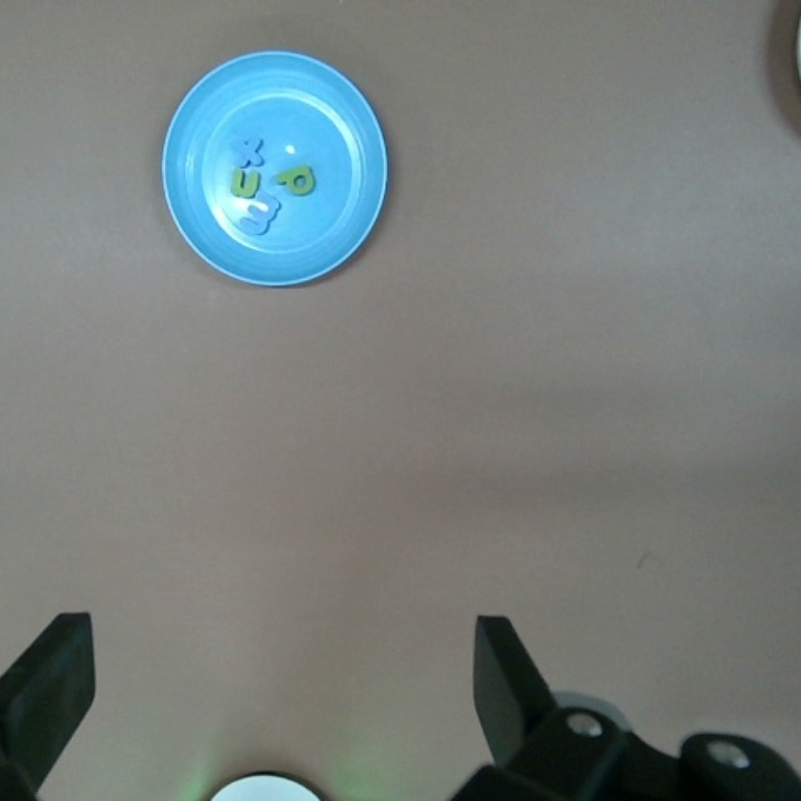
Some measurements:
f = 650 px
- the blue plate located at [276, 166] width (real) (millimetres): 198
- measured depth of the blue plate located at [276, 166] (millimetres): 587
